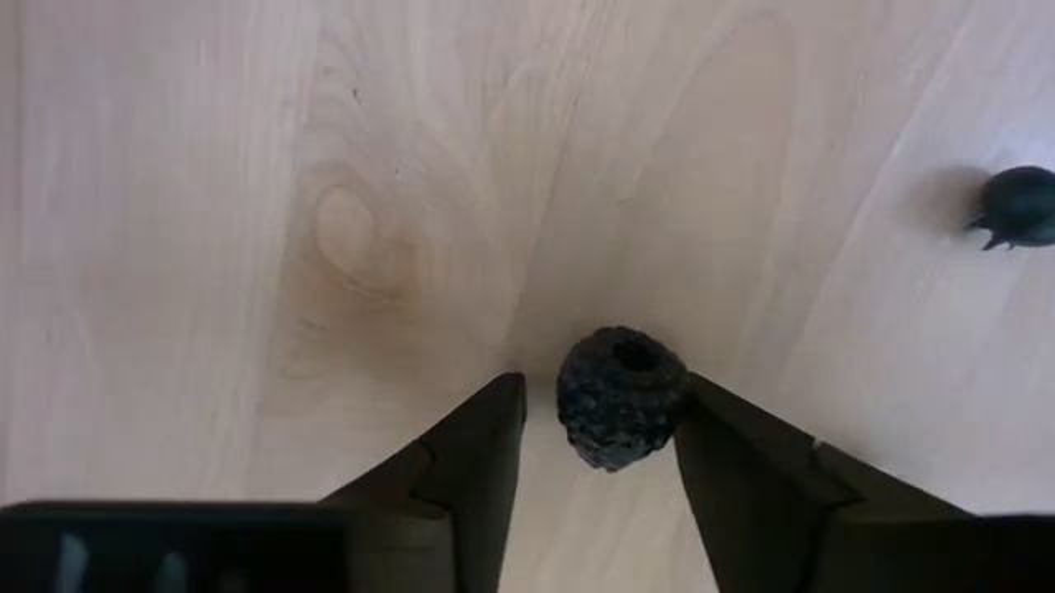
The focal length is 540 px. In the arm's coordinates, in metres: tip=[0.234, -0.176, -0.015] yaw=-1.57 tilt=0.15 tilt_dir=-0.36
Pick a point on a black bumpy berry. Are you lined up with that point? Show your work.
Black bumpy berry: at (618, 399)
Spot straight below the gripper: (581, 395)
Offset right in the image ≈ 0.002 m
Offset up in the image ≈ 0.009 m
Image right, in the arm's axes = (cos(yaw), sin(yaw)) = (cos(-1.57), sin(-1.57)) = (0.001, -1.000)
Image up, in the arm's axes = (-sin(yaw), cos(yaw)) = (1.000, 0.001)
Move = offset right × image right + offset up × image up = 0.002 × (0.001, -1.000) + 0.009 × (1.000, 0.001) = (0.009, -0.002) m
Target = tip + move = (0.234, -0.176) + (0.009, -0.002) = (0.243, -0.178) m
Distance to move = √(0.009² + (-0.002)²) = 0.009 m
Lined up (within 0.02 m)? 0.009 < 0.02, so yes
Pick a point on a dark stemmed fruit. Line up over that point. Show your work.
Dark stemmed fruit: at (1022, 206)
Spot straight below the gripper: (581, 395)
Offset right in the image ≈ 0.077 m
Offset up in the image ≈ 0.039 m
Image right, in the arm's axes = (cos(yaw), sin(yaw)) = (cos(-1.57), sin(-1.57)) = (0.001, -1.000)
Image up, in the arm's axes = (-sin(yaw), cos(yaw)) = (1.000, 0.001)
Move = offset right × image right + offset up × image up = 0.077 × (0.001, -1.000) + 0.039 × (1.000, 0.001) = (0.039, -0.077) m
Target = tip + move = (0.234, -0.176) + (0.039, -0.077) = (0.273, -0.253) m
Distance to move = √(0.039² + (-0.077)²) = 0.086 m
Lined up already (within 0.02 m)? 0.086 ≥ 0.02, so no
